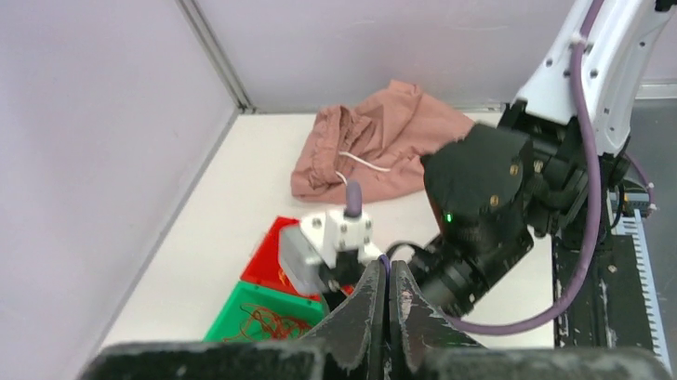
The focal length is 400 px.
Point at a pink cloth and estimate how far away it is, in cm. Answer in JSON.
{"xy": [402, 123], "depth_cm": 78.7}
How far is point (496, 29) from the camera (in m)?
0.76
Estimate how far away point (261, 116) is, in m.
0.94
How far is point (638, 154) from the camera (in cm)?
69.4
